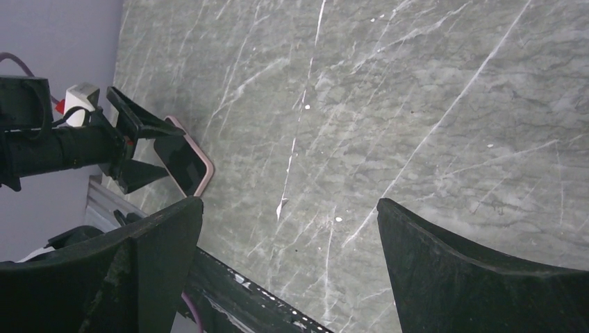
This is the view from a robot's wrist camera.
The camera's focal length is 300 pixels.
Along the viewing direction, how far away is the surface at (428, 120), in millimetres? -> 298 mm or so.
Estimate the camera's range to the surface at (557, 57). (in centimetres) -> It's about 24.4 cm away.
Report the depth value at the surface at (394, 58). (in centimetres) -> 31.7 cm or so.
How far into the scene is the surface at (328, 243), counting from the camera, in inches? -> Roughly 14.2 in.
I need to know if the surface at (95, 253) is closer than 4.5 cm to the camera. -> No
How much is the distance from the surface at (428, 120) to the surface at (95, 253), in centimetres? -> 29.3 cm or so.
